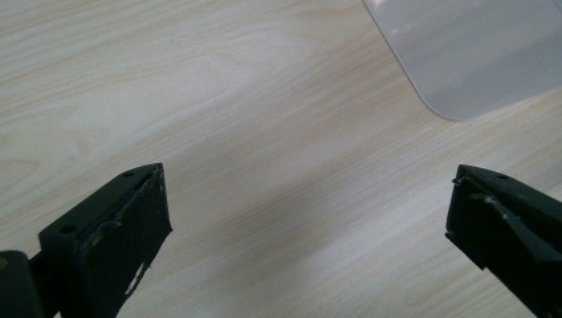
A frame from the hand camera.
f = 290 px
* **closer to camera (the point at (112, 231) vs the point at (17, 48)):** the point at (112, 231)
* **the point at (119, 85) distance to camera:** 170 mm
* **measured distance the point at (179, 68) to the point at (119, 85):** 36 mm
